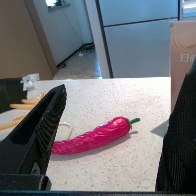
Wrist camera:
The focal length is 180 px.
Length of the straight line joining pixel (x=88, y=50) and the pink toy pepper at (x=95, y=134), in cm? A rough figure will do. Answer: My estimate is 355 centimetres.
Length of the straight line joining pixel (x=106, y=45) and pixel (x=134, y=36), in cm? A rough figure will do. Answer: My estimate is 30 centimetres.
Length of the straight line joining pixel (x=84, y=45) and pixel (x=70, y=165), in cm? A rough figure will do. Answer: My estimate is 398 centimetres.
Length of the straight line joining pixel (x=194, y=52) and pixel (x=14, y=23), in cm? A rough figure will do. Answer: My estimate is 246 centimetres.
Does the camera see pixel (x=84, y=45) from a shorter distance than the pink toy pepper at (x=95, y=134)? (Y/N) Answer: N.
